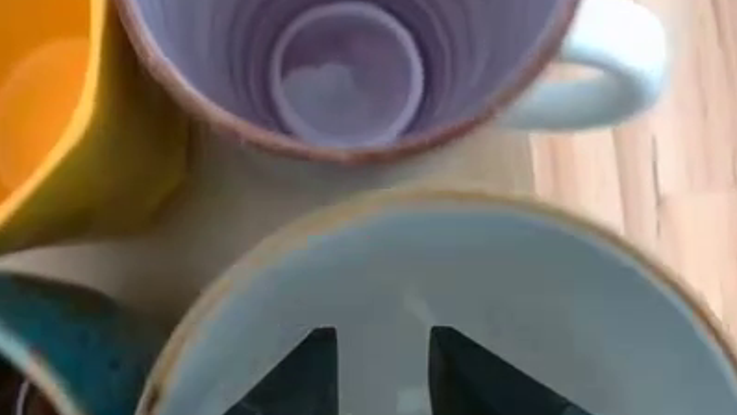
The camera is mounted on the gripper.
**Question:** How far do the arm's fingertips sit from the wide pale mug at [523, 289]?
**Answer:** around 2.7cm

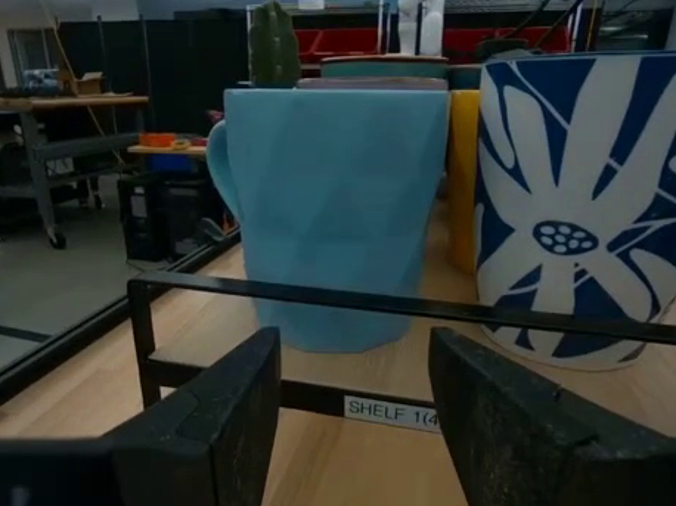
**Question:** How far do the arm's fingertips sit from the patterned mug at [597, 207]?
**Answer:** around 8.8cm

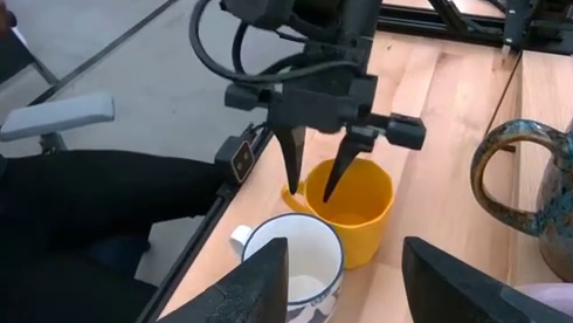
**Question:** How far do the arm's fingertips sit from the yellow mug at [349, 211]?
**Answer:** around 32.7cm

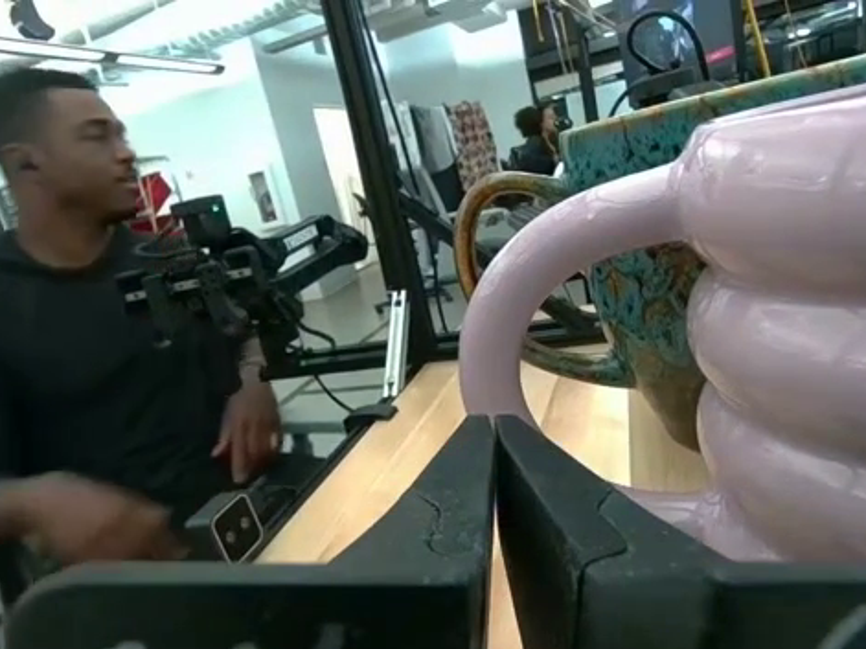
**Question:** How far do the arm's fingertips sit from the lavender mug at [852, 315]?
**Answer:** around 5.9cm

